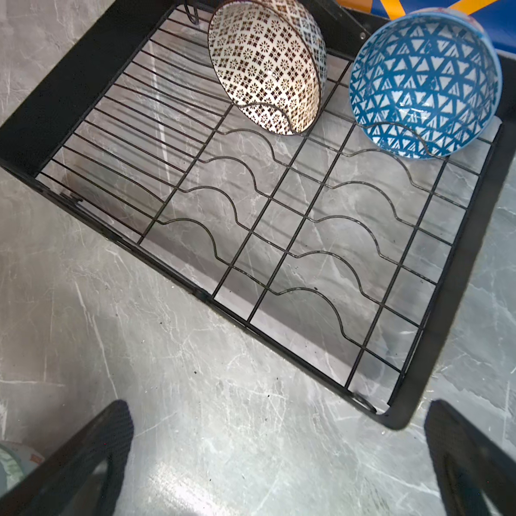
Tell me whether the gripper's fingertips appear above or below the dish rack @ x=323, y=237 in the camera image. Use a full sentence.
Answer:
In the camera image, the gripper's fingertips are below the dish rack @ x=323, y=237.
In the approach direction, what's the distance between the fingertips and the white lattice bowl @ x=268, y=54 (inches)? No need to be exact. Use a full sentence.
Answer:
The approach depth from the fingertips to the white lattice bowl @ x=268, y=54 is about 11 in.
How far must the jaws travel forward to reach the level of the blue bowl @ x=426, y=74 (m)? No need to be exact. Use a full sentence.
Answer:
The forward offset of the blue bowl @ x=426, y=74 from the gripper's fingertips along the approach axis is 0.24 m.
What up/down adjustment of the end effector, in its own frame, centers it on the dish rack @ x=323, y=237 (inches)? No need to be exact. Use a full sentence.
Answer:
The up/down move of the end effector in its own frame that lines it up with the dish rack @ x=323, y=237 is 1 in down.
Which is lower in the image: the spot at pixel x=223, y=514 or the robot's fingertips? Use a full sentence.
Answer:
In the image, the spot at pixel x=223, y=514 appears lower than the robot's fingertips.
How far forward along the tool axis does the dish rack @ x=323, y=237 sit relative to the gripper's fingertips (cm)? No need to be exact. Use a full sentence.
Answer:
Measured along the approach axis, the fingertips are short of the dish rack @ x=323, y=237 by 19 cm.
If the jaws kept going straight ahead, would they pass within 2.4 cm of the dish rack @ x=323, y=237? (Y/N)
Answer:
N
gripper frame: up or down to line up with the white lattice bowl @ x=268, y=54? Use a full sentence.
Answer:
To aim directly at the white lattice bowl @ x=268, y=54, the end effector must shift, in its own frame, up.
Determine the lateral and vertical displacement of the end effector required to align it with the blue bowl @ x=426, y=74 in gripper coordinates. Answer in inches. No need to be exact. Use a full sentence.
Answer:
The alignment correction needed for the blue bowl @ x=426, y=74 in the gripper's own frame is 5 in to the right and 4 in up.
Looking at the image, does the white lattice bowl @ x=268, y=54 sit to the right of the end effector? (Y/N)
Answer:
N
